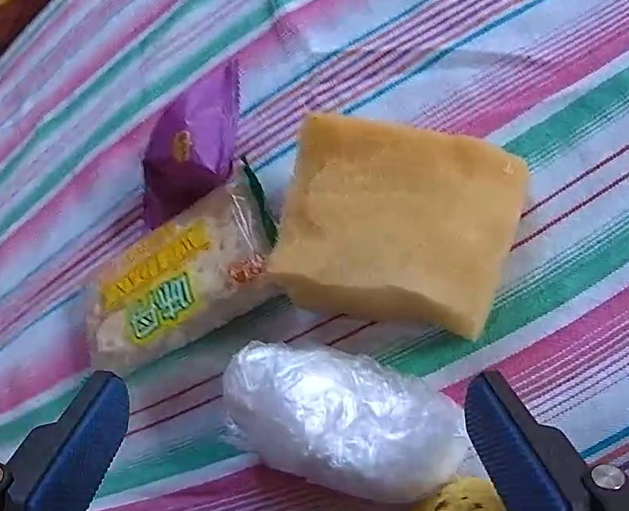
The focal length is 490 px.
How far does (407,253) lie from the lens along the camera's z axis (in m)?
0.129

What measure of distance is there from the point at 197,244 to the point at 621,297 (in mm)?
149

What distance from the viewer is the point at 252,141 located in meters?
0.203

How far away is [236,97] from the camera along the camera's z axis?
0.186m

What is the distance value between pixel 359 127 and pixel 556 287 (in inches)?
3.13

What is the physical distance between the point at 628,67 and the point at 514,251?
8.4cm

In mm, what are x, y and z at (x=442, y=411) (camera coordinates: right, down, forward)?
(35, 42, 123)

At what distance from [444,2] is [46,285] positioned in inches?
9.77

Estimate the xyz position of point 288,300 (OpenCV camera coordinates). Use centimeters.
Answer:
(-0.9, 1.7, 17.7)

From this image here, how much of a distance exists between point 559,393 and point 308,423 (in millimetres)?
76

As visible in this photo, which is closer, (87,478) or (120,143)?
(87,478)

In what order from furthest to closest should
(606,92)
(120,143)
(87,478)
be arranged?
(120,143)
(606,92)
(87,478)

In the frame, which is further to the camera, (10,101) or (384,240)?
(10,101)

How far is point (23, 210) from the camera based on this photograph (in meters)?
0.270

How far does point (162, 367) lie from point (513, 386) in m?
0.137

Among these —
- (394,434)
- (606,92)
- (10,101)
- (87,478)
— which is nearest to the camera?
(87,478)

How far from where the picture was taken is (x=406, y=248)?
0.129 m

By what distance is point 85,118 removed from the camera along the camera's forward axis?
0.860 ft

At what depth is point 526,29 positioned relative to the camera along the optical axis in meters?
0.161

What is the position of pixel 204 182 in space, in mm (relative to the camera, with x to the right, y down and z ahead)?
(-42, -28, 180)

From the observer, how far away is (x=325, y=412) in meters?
0.121

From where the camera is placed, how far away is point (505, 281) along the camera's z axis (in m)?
0.145

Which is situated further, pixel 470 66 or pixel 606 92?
pixel 470 66
